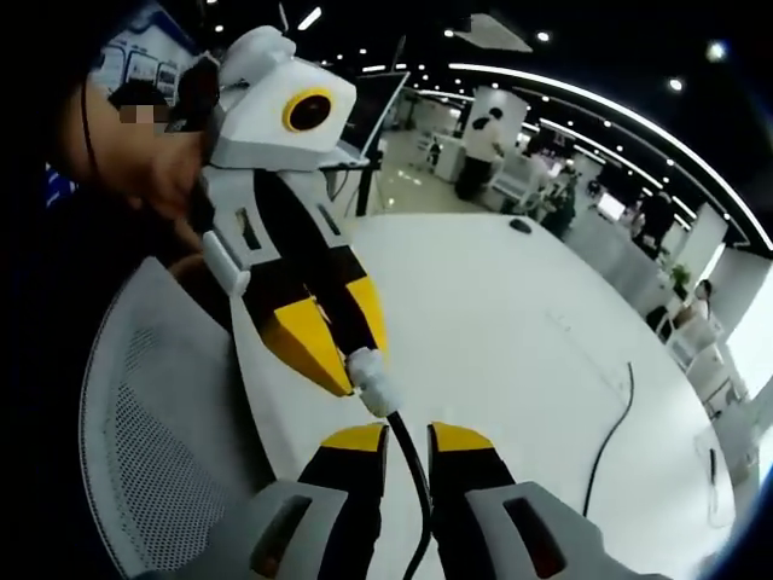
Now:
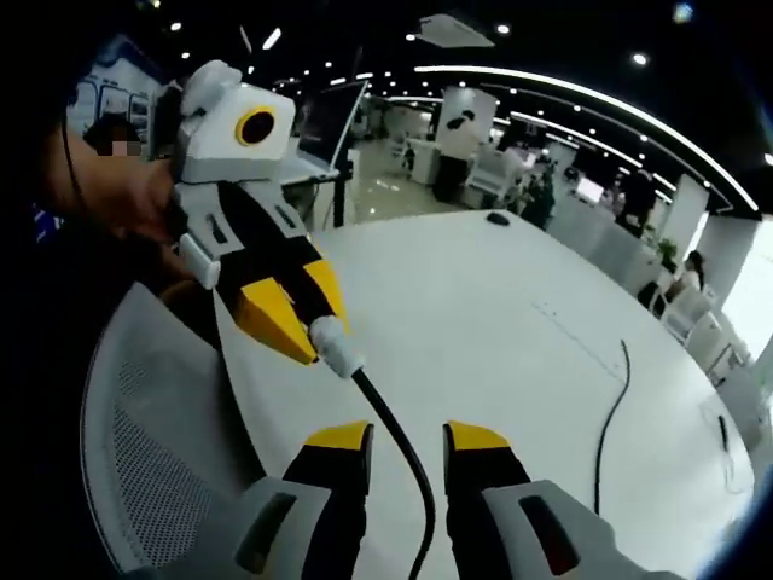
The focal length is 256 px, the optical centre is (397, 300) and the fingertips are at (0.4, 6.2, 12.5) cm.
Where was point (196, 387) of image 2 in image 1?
[204, 368]
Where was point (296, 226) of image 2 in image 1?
[340, 233]
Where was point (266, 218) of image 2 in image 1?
[307, 219]
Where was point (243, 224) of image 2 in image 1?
[280, 225]
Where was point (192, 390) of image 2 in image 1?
[200, 372]
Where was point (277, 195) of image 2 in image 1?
[321, 191]
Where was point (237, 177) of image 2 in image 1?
[277, 165]
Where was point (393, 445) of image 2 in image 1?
[399, 450]
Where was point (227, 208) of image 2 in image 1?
[263, 204]
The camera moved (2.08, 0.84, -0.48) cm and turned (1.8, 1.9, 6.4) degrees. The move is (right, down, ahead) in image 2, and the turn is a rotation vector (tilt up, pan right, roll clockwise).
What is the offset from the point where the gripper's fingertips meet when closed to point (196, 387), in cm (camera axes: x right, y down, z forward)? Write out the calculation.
Same point in image 1: (204, 368)
Lens distortion: too large to triangulate
Estimated depth ≈ 22.0 cm
Right of the camera ≈ -23.8 cm
Down from the camera ≈ 10.2 cm
Offset = (right, down, depth) − fingertips = (-23.8, 10.2, 22.0) − (0.4, 6.2, 12.5) = (-24.2, 4.0, 9.5) cm
Between the fingers? no
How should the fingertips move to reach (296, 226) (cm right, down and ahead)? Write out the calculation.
Same point in image 1: (340, 233)
Lens distortion: too large to triangulate
Estimated depth ≈ 15.5 cm
Right of the camera ≈ -6.7 cm
Down from the camera ≈ -4.9 cm
Offset = (right, down, depth) − fingertips = (-6.7, -4.9, 15.5) − (0.4, 6.2, 12.5) = (-7.1, -11.1, 3.0) cm
Between the fingers? no
